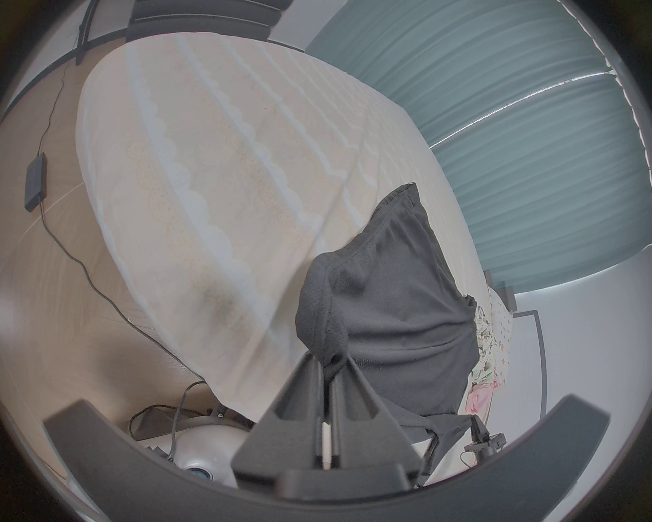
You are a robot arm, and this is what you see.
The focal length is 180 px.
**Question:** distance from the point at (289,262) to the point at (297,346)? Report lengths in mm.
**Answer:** 67 mm

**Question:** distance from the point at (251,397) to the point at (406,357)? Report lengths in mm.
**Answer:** 183 mm

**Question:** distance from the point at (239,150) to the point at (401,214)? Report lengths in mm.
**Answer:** 236 mm

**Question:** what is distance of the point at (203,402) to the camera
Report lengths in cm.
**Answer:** 33.8 cm

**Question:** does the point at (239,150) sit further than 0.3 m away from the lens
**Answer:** no

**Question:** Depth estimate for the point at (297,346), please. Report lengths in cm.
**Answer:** 13.1 cm

